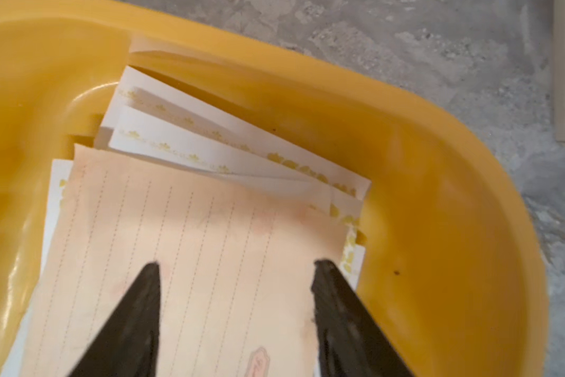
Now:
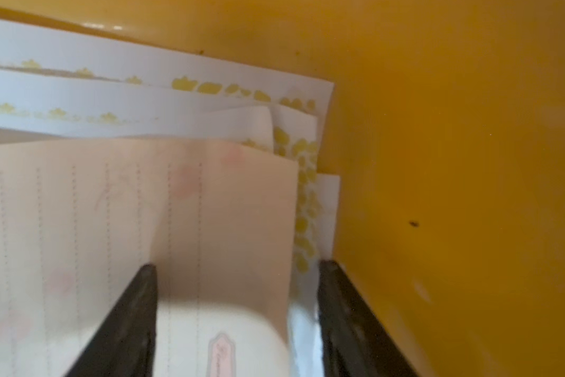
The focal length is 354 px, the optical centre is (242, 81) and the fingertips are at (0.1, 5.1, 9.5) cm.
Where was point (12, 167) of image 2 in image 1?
[157, 181]
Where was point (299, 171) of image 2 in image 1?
[344, 235]
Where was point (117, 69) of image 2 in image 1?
[236, 138]
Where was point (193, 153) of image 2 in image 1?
[272, 204]
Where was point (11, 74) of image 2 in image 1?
[174, 126]
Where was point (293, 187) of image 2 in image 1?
[338, 246]
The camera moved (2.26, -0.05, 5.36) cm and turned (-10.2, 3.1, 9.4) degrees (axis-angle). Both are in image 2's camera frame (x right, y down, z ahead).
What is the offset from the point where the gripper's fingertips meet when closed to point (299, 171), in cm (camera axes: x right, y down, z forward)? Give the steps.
Same point in image 1: (344, 235)
Lens distortion: small
Without the rotation = (344, 235) rotated by (10.2, -3.1, -9.4) degrees = (336, 148)
Disparity in x = 336 - 299 = 37 px
Pixels from centre = 336 - 242 = 94 px
Depth = (focal length * move right - pixels from centre * move ahead) / disparity = (354 * 2.26 - 94 * 5.36) / 37 = (800.04 - 503.84) / 37 = 296.2 / 37 = 8.0 cm
Right of the camera = (x - centre x) * depth / focal length = (299 - 242) * 8.0 / 354 = 1.3 cm
Down from the camera = (y - centre y) * depth / focal length = (171 - 81) * 8.0 / 354 = 2.0 cm
Offset = (right, down, depth) - fingertips = (1.3, 2.0, 8.0) - (0.1, 5.1, 9.5) = (1.2, -3.1, -1.5) cm
Between the fingers? no
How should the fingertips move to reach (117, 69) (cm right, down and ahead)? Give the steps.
Same point in image 1: (236, 138)
Lens distortion: small
Without the rotation = (236, 138) rotated by (10.2, -3.1, -9.4) degrees = (221, 77)
Disparity in x = 221 - 117 = 104 px
Pixels from centre = 221 - 242 = -21 px
Depth = (focal length * move right - pixels from centre * move ahead) / disparity = (354 * 2.26 - (-21) * 5.36) / 104 = (800.04 - (-112.56)) / 104 = 912.6 / 104 = 8.8 cm
Right of the camera = (x - centre x) * depth / focal length = (117 - 242) * 8.8 / 354 = -3.1 cm
Down from the camera = (y - centre y) * depth / focal length = (69 - 81) * 8.8 / 354 = -0.3 cm
Offset = (right, down, depth) - fingertips = (-3.1, -0.3, 8.8) - (0.1, 5.1, 9.5) = (-3.2, -5.4, -0.7) cm
Between the fingers? no
